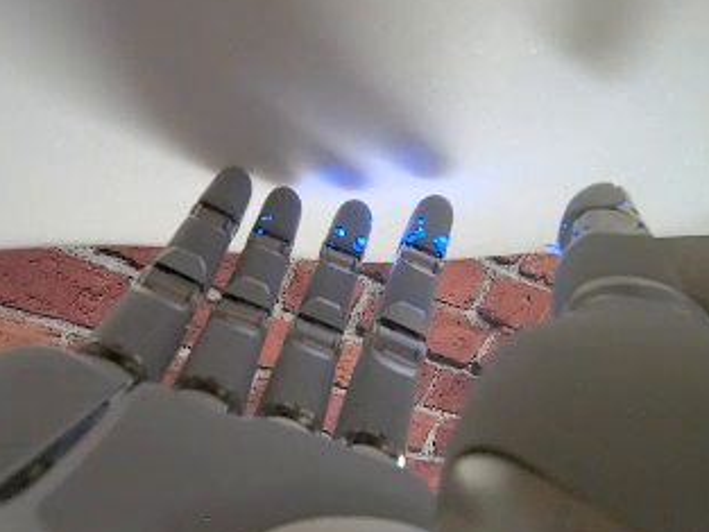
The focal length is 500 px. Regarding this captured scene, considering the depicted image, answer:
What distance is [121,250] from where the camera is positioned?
454 millimetres

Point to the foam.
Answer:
(48, 32)

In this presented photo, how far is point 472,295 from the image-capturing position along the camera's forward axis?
0.638 m

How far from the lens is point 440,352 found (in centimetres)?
65.1

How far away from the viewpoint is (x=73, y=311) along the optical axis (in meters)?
0.453

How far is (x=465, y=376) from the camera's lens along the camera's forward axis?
2.243 feet
